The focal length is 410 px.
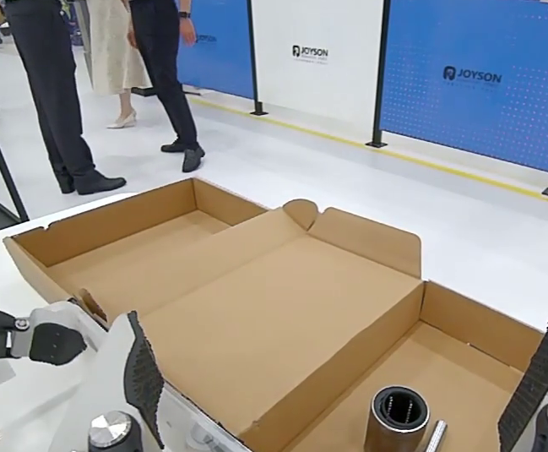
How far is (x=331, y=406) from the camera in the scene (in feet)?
1.325

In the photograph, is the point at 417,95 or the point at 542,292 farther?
the point at 417,95

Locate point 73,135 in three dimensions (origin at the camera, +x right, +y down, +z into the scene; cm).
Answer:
(-105.3, -44.8, 243.4)

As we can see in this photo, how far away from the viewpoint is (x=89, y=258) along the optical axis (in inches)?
27.21

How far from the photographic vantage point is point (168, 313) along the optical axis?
48.2 cm

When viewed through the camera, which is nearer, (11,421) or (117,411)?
(117,411)

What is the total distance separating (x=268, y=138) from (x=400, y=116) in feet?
3.469

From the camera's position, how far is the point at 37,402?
17.57 inches

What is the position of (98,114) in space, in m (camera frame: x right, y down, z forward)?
(-1.599, -0.968, 4.213)

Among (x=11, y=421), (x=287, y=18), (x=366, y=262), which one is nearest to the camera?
(x=11, y=421)

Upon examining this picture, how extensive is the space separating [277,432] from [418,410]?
13.0cm

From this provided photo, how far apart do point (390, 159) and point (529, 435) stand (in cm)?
303.7

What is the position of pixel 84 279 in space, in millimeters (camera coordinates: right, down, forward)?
(-277, 83, 646)

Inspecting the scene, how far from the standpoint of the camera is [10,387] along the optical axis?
46.8cm

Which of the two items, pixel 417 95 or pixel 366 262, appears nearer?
pixel 366 262

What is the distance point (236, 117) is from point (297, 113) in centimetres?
54.9

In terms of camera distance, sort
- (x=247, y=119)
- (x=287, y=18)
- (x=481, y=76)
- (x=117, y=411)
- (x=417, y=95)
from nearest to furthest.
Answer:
(x=117, y=411) → (x=481, y=76) → (x=417, y=95) → (x=287, y=18) → (x=247, y=119)

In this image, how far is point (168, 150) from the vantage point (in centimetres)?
319.5

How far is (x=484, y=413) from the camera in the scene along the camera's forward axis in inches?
14.96

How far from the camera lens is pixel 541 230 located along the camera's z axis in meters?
2.020

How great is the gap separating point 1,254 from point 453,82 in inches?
108.98

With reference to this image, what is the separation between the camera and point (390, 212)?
2.267m

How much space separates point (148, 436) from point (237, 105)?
4.456 m
